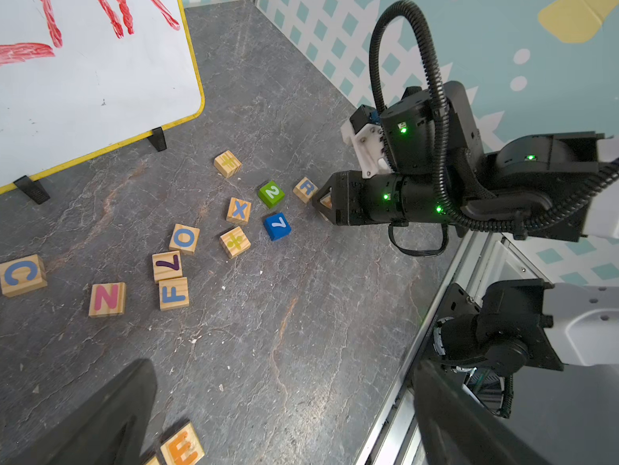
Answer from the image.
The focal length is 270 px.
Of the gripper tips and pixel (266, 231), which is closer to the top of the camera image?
pixel (266, 231)
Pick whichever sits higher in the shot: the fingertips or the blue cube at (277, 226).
the blue cube at (277, 226)
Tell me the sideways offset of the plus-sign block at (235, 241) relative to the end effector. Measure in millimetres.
left: 61 mm
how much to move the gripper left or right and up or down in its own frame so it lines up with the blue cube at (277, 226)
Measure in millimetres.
left: 6 mm, down: 86 mm
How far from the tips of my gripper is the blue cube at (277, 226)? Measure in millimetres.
291 mm
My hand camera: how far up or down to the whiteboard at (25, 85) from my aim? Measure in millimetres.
up: 84 mm
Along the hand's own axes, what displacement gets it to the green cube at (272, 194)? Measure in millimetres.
left: 14 mm, down: 56 mm, forward: 316 mm
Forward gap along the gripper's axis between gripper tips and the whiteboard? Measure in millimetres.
233 mm
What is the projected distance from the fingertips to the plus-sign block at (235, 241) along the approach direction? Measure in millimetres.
243 mm
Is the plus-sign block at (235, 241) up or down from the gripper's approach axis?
down
